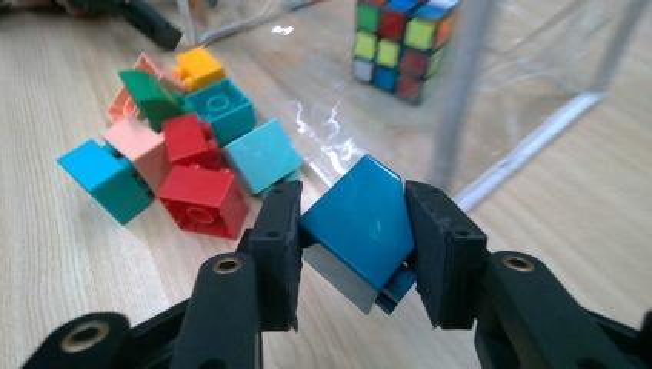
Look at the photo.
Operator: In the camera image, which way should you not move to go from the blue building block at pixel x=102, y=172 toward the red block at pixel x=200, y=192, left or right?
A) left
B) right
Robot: A
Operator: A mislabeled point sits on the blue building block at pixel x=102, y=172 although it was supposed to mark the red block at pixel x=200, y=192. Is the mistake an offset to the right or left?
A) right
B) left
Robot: B
